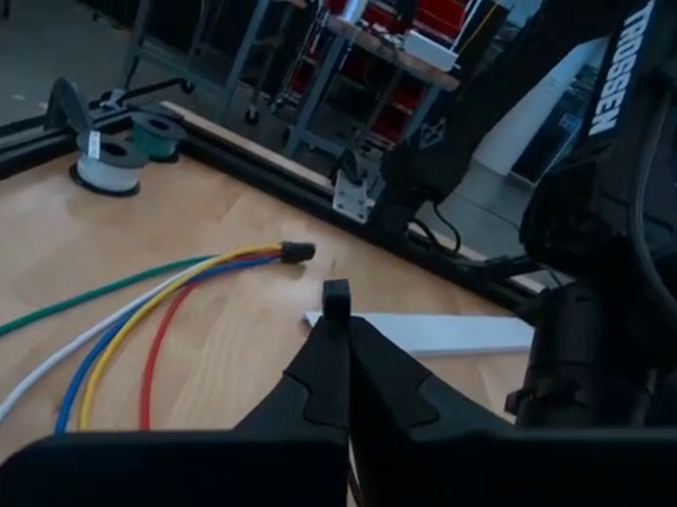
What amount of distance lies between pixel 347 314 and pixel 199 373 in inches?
8.54

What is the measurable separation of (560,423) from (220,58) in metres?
3.33

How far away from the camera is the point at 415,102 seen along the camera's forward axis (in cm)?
291.7

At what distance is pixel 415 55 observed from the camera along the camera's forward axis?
2.38m

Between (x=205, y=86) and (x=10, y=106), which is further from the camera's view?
(x=205, y=86)

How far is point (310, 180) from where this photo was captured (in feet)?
2.14

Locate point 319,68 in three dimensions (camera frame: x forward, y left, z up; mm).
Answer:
(2395, 104, 971)

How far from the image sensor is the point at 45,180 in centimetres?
38.5

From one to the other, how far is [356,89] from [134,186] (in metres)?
2.66

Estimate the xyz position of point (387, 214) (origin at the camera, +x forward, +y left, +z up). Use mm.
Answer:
(608, -62, 51)

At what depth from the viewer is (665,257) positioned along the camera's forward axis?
22.2 cm

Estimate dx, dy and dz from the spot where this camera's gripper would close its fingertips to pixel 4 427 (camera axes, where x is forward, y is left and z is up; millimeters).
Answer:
(96, 162, -63)

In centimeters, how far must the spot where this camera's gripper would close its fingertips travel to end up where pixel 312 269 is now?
37.0

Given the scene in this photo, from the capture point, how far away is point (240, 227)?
0.48 m

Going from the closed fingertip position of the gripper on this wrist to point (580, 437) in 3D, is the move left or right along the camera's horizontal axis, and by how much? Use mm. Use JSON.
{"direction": "right", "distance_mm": 17}

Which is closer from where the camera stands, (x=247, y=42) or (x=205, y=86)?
(x=247, y=42)

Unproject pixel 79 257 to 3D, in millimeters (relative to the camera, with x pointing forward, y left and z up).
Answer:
(327, 193, -3)

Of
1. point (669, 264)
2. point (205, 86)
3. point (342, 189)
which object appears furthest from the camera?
point (205, 86)

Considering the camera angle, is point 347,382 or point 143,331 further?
point 143,331

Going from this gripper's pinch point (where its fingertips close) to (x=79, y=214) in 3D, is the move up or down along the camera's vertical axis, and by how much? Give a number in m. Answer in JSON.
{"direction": "up", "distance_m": 0.053}

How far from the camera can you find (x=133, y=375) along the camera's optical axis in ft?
0.87

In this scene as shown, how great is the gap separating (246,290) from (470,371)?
0.24 metres

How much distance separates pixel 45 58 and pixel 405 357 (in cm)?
332.2

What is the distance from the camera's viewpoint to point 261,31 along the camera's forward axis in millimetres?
2599

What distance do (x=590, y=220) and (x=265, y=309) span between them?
0.801ft

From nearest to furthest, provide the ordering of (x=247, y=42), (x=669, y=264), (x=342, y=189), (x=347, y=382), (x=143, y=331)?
1. (x=347, y=382)
2. (x=669, y=264)
3. (x=143, y=331)
4. (x=342, y=189)
5. (x=247, y=42)

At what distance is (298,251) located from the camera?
0.47m
